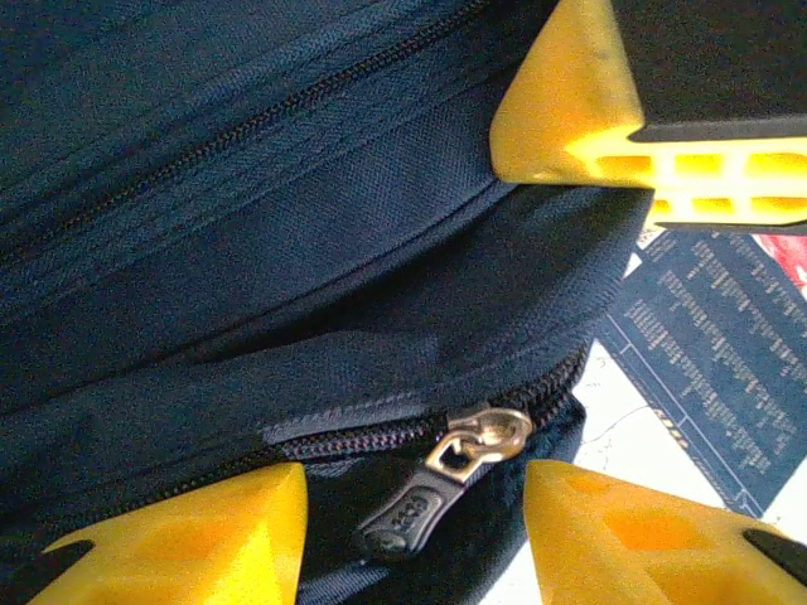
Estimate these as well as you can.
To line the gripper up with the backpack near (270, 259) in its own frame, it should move 3.3 centimetres to the left and 3.2 centimetres up.
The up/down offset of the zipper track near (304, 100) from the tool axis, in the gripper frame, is 6.5 centimetres up.
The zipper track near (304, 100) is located 8.5 centimetres from the end effector's fingertips.
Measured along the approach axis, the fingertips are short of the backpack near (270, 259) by 3.5 centimetres.
